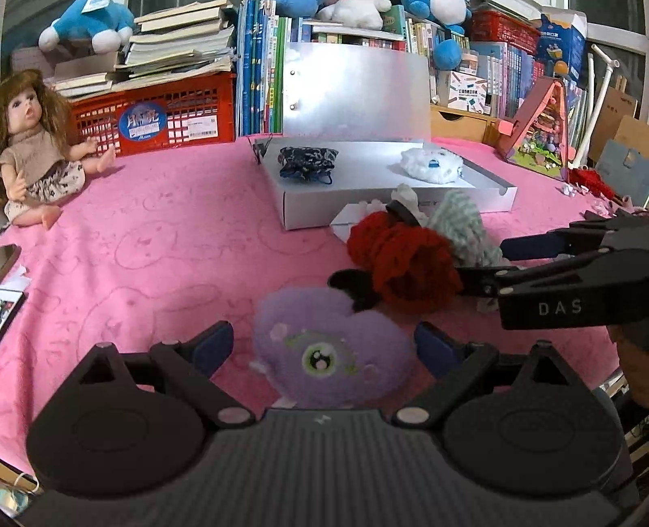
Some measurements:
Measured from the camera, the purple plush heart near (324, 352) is 125 millimetres away.
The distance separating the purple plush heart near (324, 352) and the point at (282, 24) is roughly 616 millimetres.
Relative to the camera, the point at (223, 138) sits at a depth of 537 millimetres.
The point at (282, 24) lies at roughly 472 millimetres from the camera.
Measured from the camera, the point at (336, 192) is 251 millimetres away.
